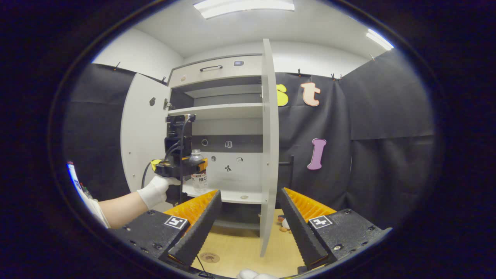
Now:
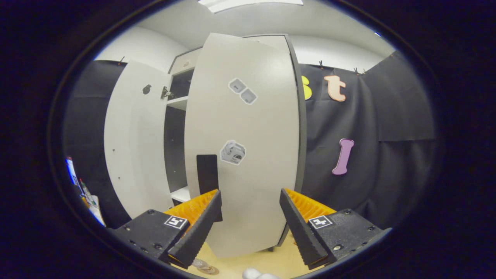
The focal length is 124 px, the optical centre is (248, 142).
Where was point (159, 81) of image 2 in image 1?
[161, 94]
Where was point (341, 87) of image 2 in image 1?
[315, 93]
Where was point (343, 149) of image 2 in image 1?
[316, 147]
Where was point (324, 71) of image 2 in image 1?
[302, 78]
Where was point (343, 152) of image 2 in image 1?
[316, 150]
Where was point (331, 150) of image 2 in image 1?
[304, 148]
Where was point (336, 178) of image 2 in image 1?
[311, 173]
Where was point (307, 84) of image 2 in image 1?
[284, 92]
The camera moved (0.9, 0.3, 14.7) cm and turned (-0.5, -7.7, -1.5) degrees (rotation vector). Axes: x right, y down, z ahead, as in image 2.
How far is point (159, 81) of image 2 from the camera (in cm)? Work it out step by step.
Same point in image 1: (161, 94)
Lens distortion: too large to triangulate
Depth ~ 33.0 cm
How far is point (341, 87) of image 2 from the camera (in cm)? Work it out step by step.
Same point in image 1: (315, 93)
Lens distortion: too large to triangulate
Depth ~ 68.1 cm
